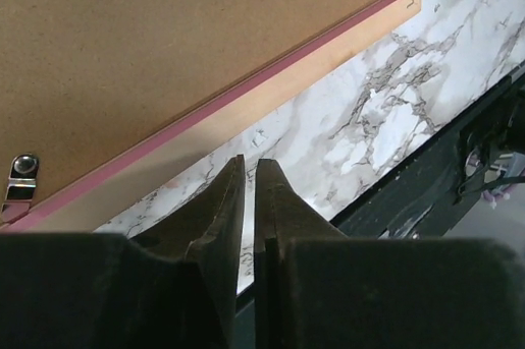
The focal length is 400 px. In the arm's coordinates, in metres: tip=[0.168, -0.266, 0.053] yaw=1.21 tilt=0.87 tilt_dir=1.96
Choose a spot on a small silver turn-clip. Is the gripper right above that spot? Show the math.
Small silver turn-clip: at (19, 178)
Spot straight below the gripper: (221, 152)
Offset right in the image ≈ -0.070 m
Offset up in the image ≈ 0.008 m (as if seen from straight overhead; perspective puts the point's pixel below the landing spot)
Image right, in the arm's axes = (cos(yaw), sin(yaw)) = (cos(1.21), sin(1.21)) = (0.353, 0.936)
Image up, in the arm's axes = (-sin(yaw), cos(yaw)) = (-0.936, 0.353)
Move = offset right · image right + offset up · image up = -0.070 · (0.353, 0.936) + 0.008 · (-0.936, 0.353) = (-0.032, -0.063) m
New position = tip + move = (0.168, -0.266) + (-0.032, -0.063) = (0.136, -0.329) m
Length of the move = √((-0.032)² + (-0.063)²) = 0.071 m
Lined up (within 0.02 m)? 0.071 ≥ 0.02, so no
